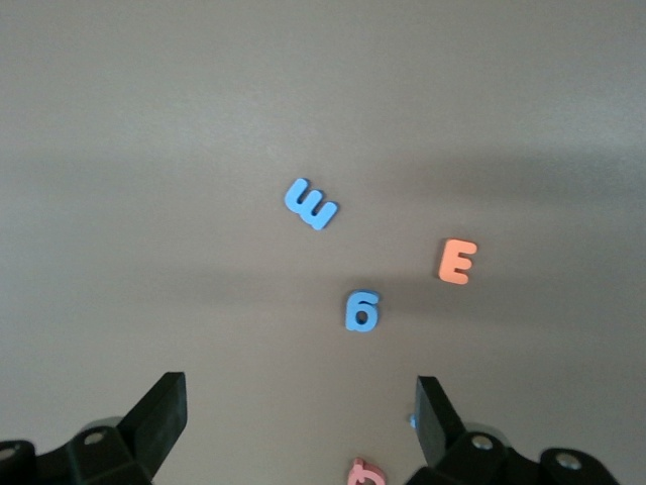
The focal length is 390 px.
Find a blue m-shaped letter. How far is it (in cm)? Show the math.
Pixel: (297, 204)
Edge pixels: (290, 188), (329, 220)
Span in pixels = sqrt((329 - 290)^2 + (220 - 188)^2) = 50 px
Real span: about 3.7 cm
Depth = focal length * real span / span in pixels = 390 * 3.7 / 50 = 28.9 cm
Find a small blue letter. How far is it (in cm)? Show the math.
Pixel: (364, 300)
Edge pixels: (361, 331), (363, 290)
Span in pixels = sqrt((363 - 361)^2 + (331 - 290)^2) = 41 px
Real span: about 3.3 cm
Depth = focal length * real span / span in pixels = 390 * 3.3 / 41 = 31.4 cm
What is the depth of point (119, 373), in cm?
36.0
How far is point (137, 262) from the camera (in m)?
0.33
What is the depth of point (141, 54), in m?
0.29
